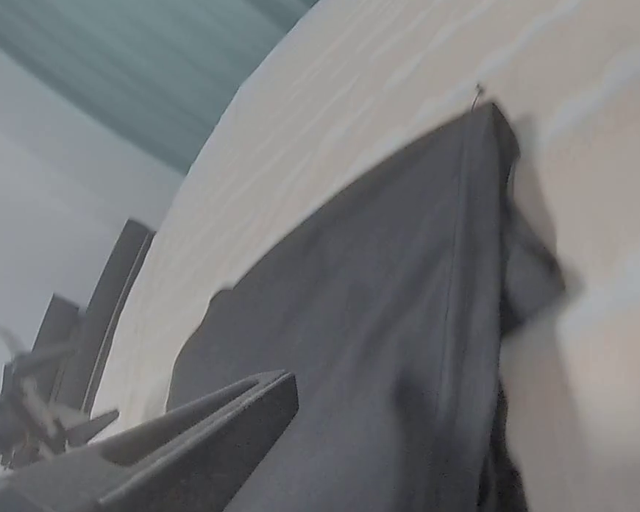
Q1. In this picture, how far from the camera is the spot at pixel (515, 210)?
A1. approx. 12.5 cm

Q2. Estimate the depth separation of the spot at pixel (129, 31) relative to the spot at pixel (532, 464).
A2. approx. 175.1 cm

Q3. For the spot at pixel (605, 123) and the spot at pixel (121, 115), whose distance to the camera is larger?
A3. the spot at pixel (121, 115)

